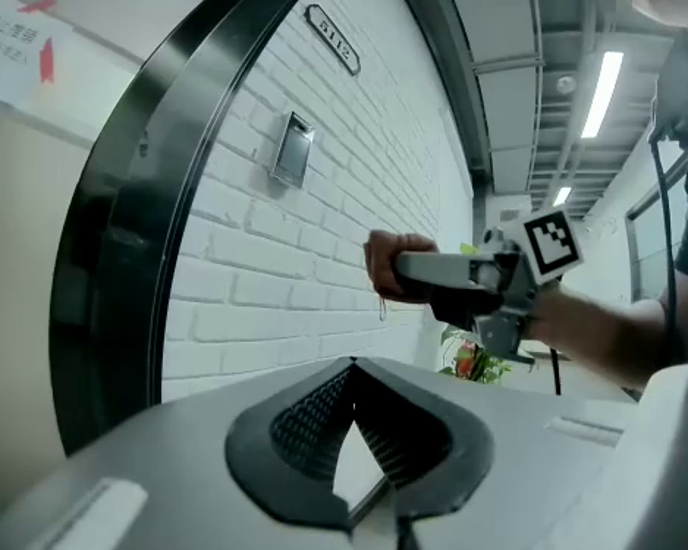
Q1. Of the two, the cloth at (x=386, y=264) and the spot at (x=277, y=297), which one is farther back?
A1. The spot at (x=277, y=297), it's more distant.

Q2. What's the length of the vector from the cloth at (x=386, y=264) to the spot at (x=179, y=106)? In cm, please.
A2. Close to 34.3cm.

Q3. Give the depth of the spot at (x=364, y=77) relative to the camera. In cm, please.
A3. That's 60.8cm.

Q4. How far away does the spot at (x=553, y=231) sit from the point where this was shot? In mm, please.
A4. Approximately 154mm.

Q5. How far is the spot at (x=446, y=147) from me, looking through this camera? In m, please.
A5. 1.682m, roughly.

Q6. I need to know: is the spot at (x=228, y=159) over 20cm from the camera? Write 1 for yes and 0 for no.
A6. 1

